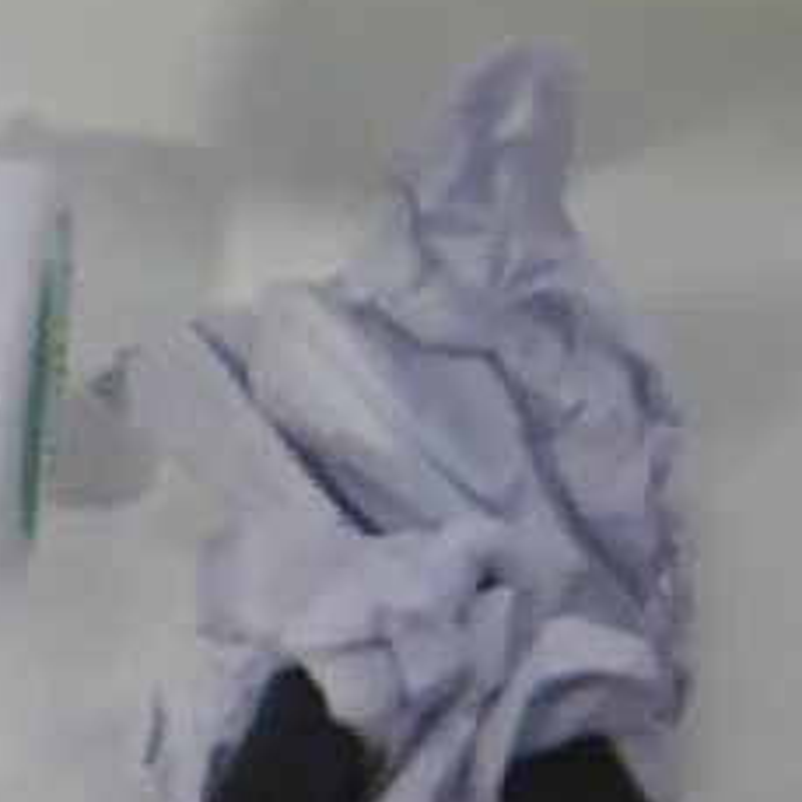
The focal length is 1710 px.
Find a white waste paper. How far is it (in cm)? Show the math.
Location: (439, 429)
Opposite edges: (226, 492), (673, 458)
Apparent span = √((673 − 226)² + (492 − 458)²) = 448 px
Actual span ≈ 3.2 cm
Distance from the camera = focal length × actual span / apparent span = 1710 × 3.2 / 448 = 12.2 cm
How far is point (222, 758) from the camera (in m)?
0.106
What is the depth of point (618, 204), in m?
0.170
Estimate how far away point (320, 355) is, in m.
0.121
